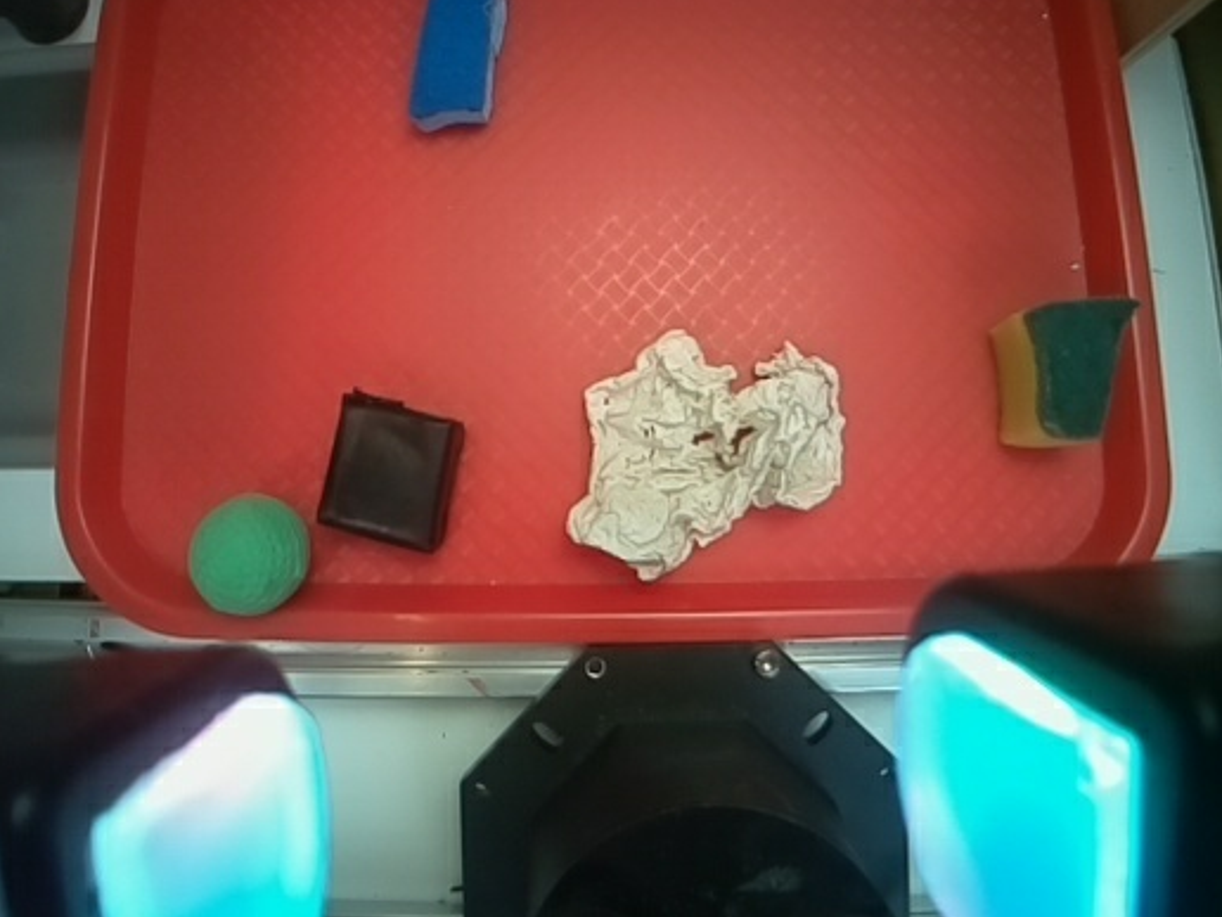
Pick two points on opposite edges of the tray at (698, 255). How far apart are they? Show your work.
Real span ≈ 41.9 cm
Edges: (74, 255), (1142, 255)
Span in pixels = 1142 - 74 = 1068 px
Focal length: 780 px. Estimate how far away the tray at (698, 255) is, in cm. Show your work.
Depth = focal length · real span / span in pixels = 780 · 41.9 / 1068 = 30.6 cm
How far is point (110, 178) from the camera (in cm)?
29.8
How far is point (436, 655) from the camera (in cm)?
28.5
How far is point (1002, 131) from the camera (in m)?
0.316
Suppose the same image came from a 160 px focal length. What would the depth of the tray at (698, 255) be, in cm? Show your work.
Depth = focal length · real span / span in pixels = 160 · 41.9 / 1068 = 6.3 cm
